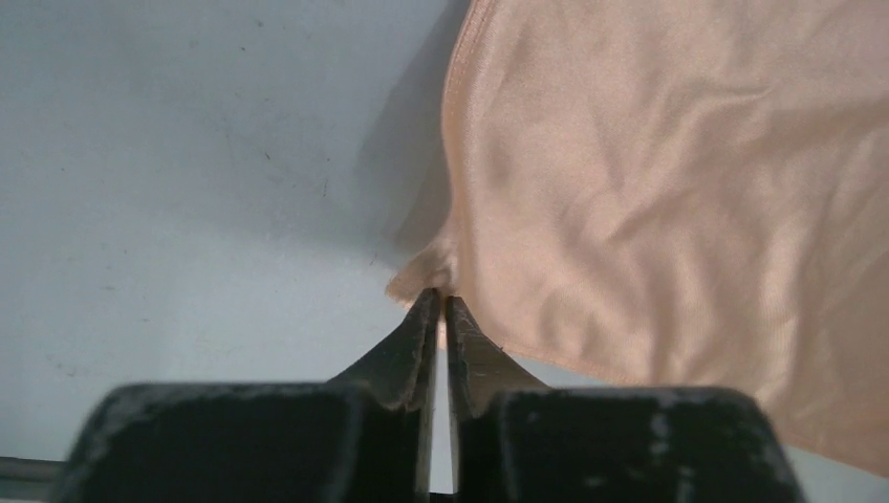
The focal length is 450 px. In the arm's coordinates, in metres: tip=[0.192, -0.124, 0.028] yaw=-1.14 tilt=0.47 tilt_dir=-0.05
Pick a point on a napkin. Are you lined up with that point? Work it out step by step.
Napkin: at (650, 189)
Going straight down, the gripper lands at: (429, 276)
Offset right in the image ≈ 0.088 m
Offset up in the image ≈ 0.026 m
Image right, in the arm's axes = (cos(yaw), sin(yaw)) = (cos(-1.14), sin(-1.14)) = (0.418, -0.909)
Image up, in the arm's axes = (-sin(yaw), cos(yaw)) = (0.909, 0.418)
Move = offset right × image right + offset up × image up = 0.088 × (0.418, -0.909) + 0.026 × (0.909, 0.418) = (0.060, -0.069) m
New position = tip + move = (0.192, -0.124) + (0.060, -0.069) = (0.252, -0.193) m
Distance to move = √(0.060² + (-0.069)²) = 0.091 m
Lined up (within 0.02 m)? 0.091 ≥ 0.02, so no
